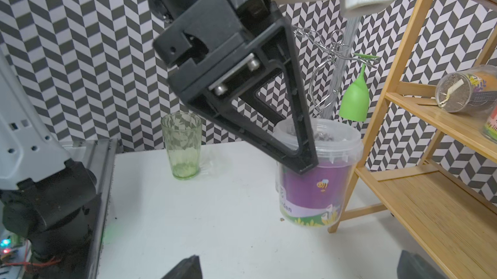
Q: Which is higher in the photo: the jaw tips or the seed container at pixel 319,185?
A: The seed container at pixel 319,185
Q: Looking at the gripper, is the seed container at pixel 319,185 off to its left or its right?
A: Right
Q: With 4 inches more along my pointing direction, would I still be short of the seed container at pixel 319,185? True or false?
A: False
